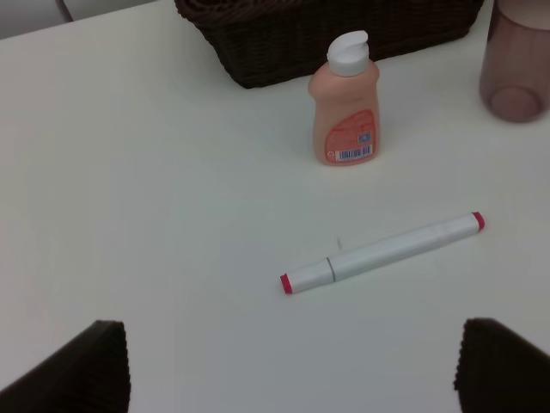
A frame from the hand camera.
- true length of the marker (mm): 156
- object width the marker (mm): 17
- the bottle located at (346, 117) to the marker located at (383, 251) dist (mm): 106
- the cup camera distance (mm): 404
